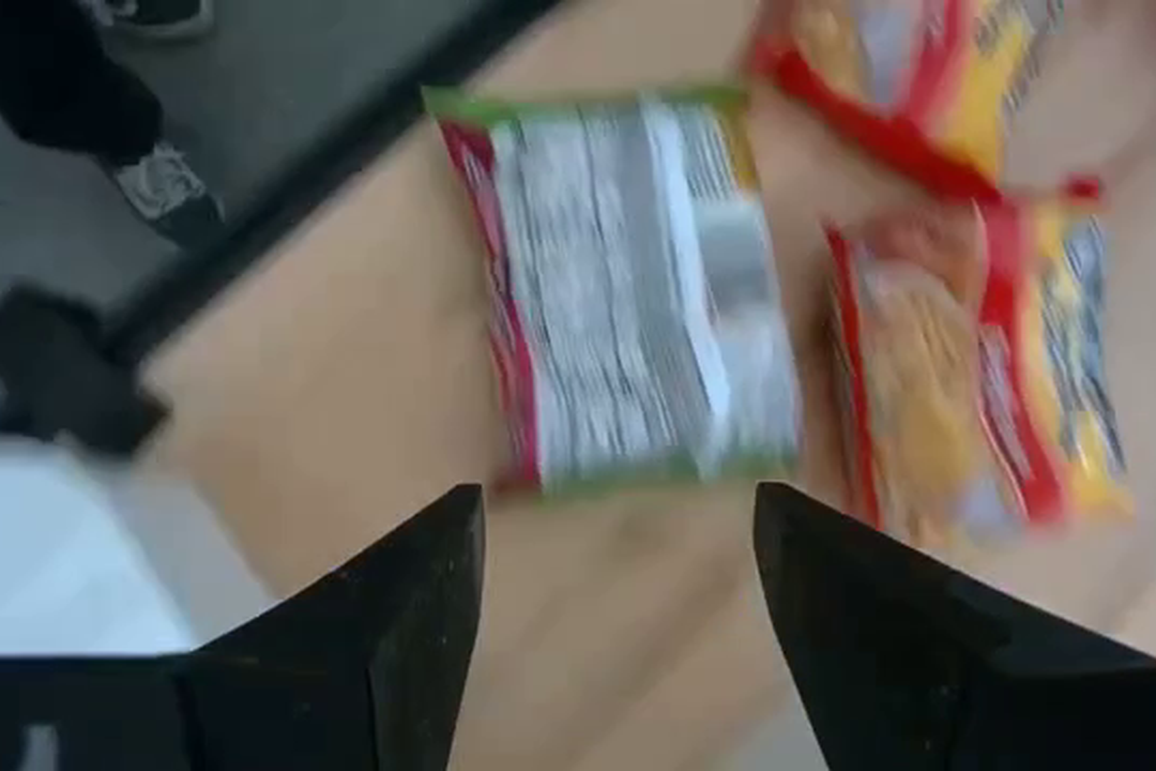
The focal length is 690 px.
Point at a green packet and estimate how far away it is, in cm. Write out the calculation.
Location: (632, 281)
Opposite edges: (585, 103), (658, 478)
Span in pixels = sqrt((658 - 585)^2 + (478 - 103)^2) = 382 px
True span ≈ 12.1 cm
Depth = focal length * true span / span in pixels = 690 * 12.1 / 382 = 21.9 cm
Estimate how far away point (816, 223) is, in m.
0.259
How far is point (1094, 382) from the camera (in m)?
0.243
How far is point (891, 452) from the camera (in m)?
0.232
